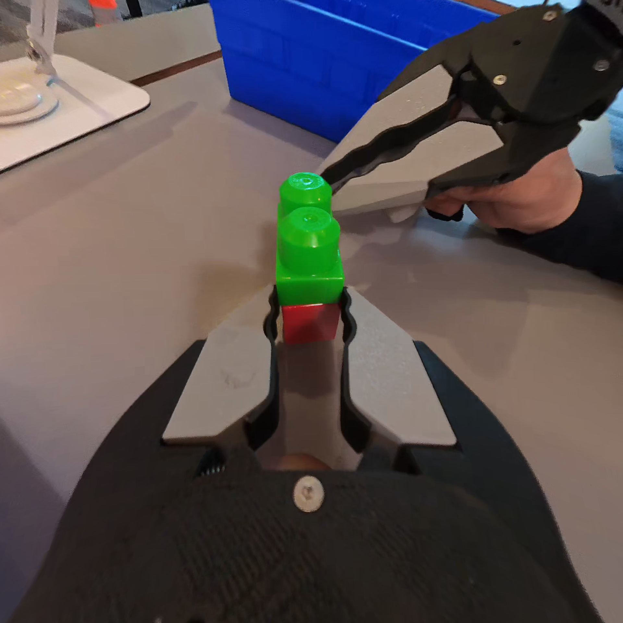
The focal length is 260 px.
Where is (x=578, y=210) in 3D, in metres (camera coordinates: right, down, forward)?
(0.214, -0.081, 0.210)

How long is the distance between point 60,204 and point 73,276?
0.08 meters

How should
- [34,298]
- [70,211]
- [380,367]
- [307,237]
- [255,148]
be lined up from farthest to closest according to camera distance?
[255,148] → [70,211] → [34,298] → [307,237] → [380,367]

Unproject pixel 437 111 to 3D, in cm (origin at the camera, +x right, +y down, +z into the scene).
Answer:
(7.1, -11.3, 14.8)

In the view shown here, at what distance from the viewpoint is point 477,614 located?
0.122 feet

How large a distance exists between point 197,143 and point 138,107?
0.288 ft

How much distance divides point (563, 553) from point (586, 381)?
0.22 meters

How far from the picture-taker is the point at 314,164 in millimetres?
290

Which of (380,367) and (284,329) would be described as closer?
(380,367)

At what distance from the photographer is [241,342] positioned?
0.09 m

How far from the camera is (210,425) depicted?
6.6cm

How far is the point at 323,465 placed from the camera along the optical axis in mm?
147

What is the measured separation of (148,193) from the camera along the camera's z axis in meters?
0.23

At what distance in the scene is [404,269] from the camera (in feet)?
0.76

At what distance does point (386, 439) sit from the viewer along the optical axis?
0.06 m

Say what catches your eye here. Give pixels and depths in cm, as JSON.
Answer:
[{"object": "red block", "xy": [310, 322], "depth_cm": 14.6}, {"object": "green two-stud block", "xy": [308, 266], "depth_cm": 11.4}, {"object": "blue bin", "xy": [303, 67], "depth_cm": 26.8}]

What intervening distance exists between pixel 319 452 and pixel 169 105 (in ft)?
1.31
